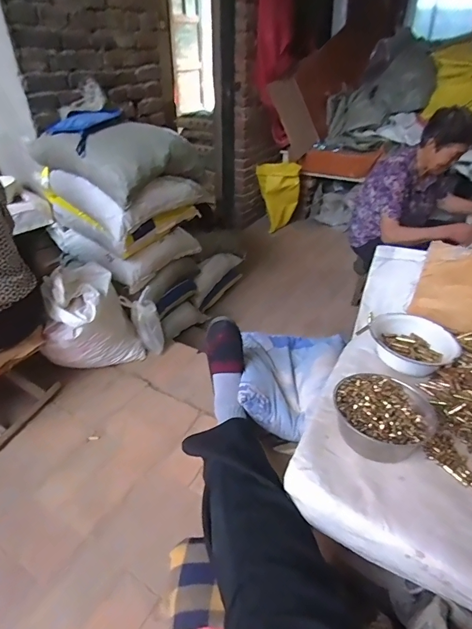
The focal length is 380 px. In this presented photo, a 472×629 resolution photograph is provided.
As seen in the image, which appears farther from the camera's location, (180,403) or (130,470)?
(180,403)

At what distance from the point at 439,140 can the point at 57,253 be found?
1617mm

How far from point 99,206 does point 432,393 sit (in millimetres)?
1145

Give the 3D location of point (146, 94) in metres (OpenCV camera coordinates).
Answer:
(-0.407, -0.996, 1.719)

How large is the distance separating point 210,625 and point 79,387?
3.170 ft

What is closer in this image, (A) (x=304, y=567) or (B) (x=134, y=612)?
(A) (x=304, y=567)

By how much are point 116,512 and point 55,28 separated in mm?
1560

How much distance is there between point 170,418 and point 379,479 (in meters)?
0.756

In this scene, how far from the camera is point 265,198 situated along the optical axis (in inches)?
111.42

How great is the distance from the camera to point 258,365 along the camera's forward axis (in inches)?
37.12

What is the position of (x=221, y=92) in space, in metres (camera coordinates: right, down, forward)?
(-0.094, -1.407, 2.411)

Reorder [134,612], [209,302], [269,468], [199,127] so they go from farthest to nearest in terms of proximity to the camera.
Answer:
[199,127] > [209,302] > [134,612] > [269,468]

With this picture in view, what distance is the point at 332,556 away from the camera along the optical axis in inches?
29.31

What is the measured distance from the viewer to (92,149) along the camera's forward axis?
1.234 m

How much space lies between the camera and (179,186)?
1.444 meters

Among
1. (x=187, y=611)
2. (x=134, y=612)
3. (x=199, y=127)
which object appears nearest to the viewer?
(x=187, y=611)

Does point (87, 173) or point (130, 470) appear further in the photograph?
point (87, 173)

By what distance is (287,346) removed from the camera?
1.062 meters

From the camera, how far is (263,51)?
2.137 meters

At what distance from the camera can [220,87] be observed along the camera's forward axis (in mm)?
2377

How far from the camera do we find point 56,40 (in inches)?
52.84

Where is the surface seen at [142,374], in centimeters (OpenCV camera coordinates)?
(-34.0, 21.8, 138.4)

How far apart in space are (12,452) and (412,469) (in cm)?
104.6
